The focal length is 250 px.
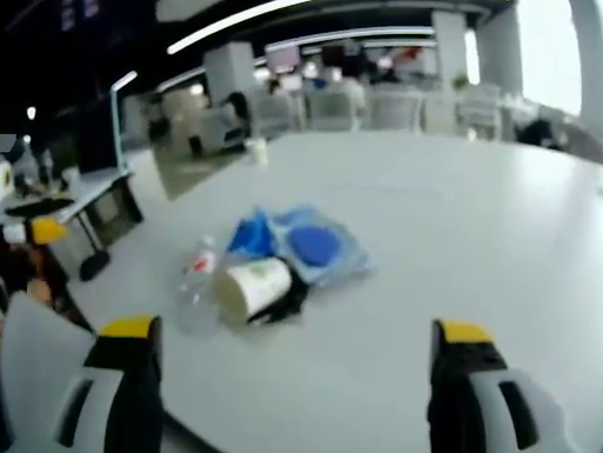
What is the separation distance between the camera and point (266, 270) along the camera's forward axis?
12.27 inches

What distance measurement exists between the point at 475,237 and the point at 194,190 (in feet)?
2.534

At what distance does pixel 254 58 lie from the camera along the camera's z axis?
4.792 meters

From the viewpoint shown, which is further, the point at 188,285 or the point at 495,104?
the point at 495,104

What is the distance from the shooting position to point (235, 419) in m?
0.195

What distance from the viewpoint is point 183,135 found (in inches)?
197.19

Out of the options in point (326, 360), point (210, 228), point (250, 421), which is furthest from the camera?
point (210, 228)

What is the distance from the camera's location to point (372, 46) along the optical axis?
14.315 feet

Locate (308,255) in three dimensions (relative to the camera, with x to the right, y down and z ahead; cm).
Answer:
(1.1, 4.5, 38.3)

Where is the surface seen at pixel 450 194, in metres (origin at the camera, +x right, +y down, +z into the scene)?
(0.349, -0.069, 0.507)

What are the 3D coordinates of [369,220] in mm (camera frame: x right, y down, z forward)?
(132, -10, 472)

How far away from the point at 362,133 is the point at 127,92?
19.456 ft

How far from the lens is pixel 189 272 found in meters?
0.325

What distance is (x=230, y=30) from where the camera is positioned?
13.368 ft

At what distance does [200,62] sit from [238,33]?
3.747ft

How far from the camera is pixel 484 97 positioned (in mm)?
2117

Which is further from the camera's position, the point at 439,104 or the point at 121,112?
the point at 121,112

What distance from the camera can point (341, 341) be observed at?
0.269 meters

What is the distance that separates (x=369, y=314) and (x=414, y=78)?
5794mm

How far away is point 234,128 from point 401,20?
458.9 centimetres

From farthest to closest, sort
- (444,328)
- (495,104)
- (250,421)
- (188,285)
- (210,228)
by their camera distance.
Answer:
1. (495,104)
2. (210,228)
3. (188,285)
4. (250,421)
5. (444,328)

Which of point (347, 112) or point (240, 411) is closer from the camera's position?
point (240, 411)

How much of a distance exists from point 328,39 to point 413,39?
1940mm
